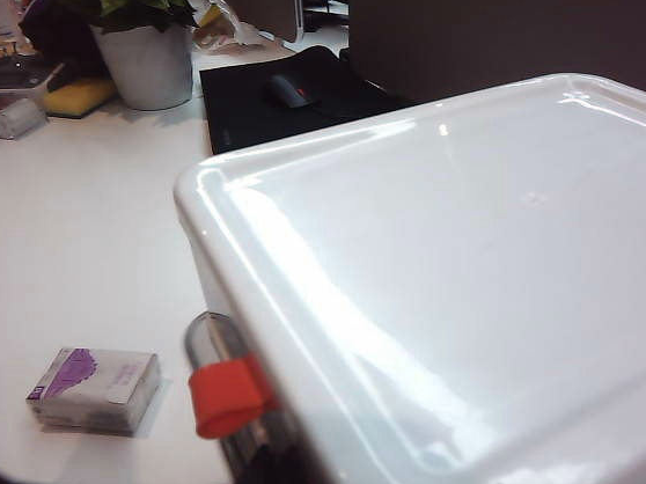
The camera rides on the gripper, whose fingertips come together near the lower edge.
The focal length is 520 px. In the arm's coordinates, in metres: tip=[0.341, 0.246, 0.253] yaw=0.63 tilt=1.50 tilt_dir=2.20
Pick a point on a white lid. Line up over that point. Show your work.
White lid: pixel (472, 243)
Going straight down, the gripper lands at: (279, 468)
Offset right in the picture ≈ 0.042 m
Offset up in the picture ≈ 0.045 m
Picture right, in the arm's axes = (cos(yaw), sin(yaw)) = (cos(0.63), sin(0.63)) = (0.808, 0.589)
Picture up, in the arm's axes = (-sin(yaw), cos(yaw)) = (-0.589, 0.808)
Move = offset right * picture right + offset up * picture up = 0.042 * (0.808, 0.589) + 0.045 * (-0.589, 0.808) = (0.007, 0.061) m
Goal = tip + move = (0.341, 0.246) + (0.007, 0.061) = (0.348, 0.307) m
Distance to move = sqrt(0.007^2 + 0.061^2) = 0.061 m
Lined up already (within 0.02 m)? 0.061 >= 0.02, so no
